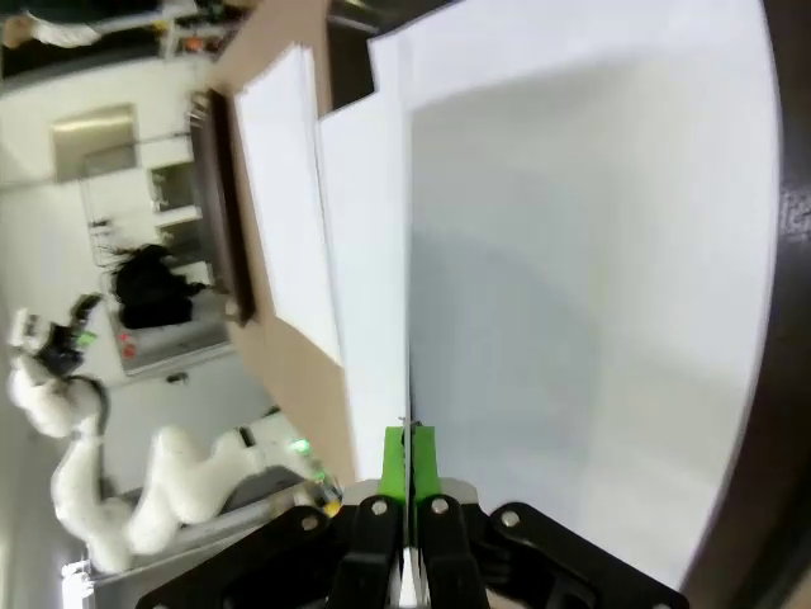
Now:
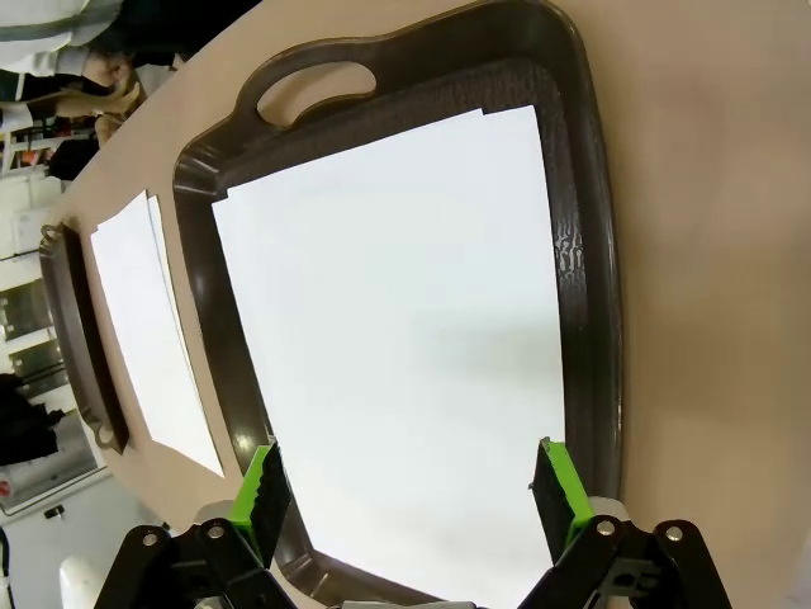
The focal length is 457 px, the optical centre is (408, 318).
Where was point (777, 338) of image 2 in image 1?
out of view
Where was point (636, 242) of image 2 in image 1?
out of view
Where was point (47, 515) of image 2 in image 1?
[169, 380]
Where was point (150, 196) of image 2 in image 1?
[304, 48]
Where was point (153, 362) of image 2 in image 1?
[288, 233]
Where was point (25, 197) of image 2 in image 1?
[191, 82]
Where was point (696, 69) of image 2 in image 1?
out of view
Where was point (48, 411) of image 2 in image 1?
[188, 282]
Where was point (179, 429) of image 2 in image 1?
[303, 309]
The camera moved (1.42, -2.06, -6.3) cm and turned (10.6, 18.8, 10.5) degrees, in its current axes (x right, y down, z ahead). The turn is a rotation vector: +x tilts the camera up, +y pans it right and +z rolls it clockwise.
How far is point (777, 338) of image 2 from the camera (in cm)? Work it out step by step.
Match in image 1: out of view, so can't triangulate
Estimated depth ≈ 13.4 cm
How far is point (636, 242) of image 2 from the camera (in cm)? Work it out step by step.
Match in image 1: out of view, so can't triangulate
Estimated depth ≈ 16.0 cm
